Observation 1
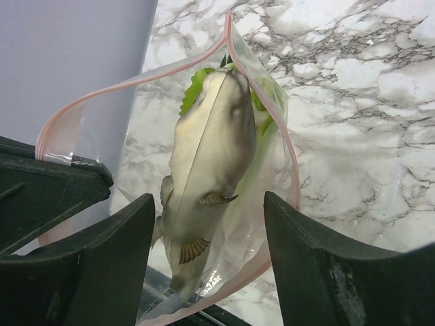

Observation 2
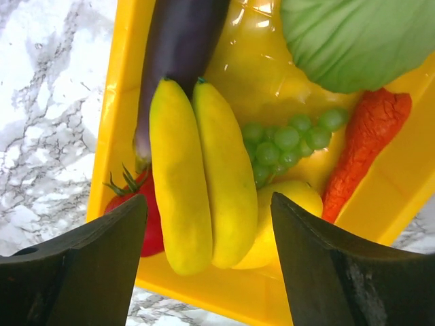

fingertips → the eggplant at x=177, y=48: 10.9 cm
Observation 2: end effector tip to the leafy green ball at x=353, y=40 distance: 11.7 cm
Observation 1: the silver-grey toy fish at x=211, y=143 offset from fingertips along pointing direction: 1.6 cm
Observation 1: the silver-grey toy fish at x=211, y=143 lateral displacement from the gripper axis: 0.2 cm right
